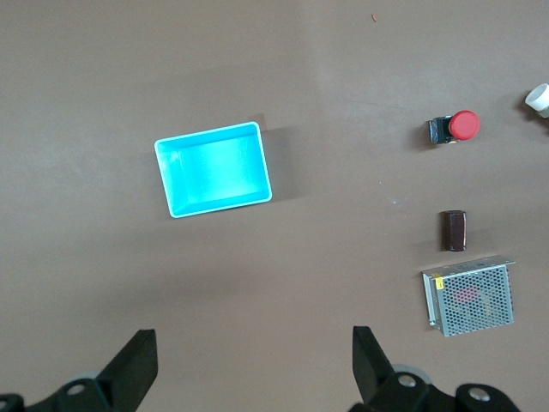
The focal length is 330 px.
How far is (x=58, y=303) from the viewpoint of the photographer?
0.560 metres

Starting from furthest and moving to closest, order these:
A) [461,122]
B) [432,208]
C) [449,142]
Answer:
[432,208], [449,142], [461,122]

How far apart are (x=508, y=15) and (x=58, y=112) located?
27.40 inches

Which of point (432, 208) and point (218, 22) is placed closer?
point (218, 22)

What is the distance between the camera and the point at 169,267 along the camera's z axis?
21.60 inches

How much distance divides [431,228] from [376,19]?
1.093ft

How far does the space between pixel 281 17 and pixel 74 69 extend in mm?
326

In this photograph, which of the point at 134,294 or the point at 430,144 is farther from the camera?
the point at 134,294

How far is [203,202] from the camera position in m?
0.522

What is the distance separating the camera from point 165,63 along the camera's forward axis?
0.502 metres

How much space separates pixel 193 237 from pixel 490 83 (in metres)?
0.520

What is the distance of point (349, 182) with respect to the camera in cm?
52.6

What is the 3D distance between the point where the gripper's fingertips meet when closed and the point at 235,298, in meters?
0.405

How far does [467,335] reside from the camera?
56.1 centimetres

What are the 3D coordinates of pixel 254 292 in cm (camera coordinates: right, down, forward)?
(-3.8, 13.7, 55.3)

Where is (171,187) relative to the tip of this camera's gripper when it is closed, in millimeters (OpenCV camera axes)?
(-142, -94, 315)

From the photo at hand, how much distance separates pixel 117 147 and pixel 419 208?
0.488m

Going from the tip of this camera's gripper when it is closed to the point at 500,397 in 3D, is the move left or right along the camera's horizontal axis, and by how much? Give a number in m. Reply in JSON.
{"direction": "right", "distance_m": 0.073}

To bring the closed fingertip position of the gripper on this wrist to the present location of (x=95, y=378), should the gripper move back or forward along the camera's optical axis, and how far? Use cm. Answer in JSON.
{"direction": "back", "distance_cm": 5.0}

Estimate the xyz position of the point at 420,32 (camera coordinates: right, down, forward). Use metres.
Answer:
(0.214, -0.265, 0.492)

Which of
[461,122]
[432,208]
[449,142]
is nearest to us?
[461,122]

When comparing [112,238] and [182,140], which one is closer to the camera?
[182,140]

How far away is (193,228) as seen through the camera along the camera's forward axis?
1.769 feet

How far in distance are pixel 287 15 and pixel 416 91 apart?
225mm

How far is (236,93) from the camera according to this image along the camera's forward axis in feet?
1.666

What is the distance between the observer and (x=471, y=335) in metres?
0.561

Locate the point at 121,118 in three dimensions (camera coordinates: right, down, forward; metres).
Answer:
(-0.243, -0.143, 0.515)
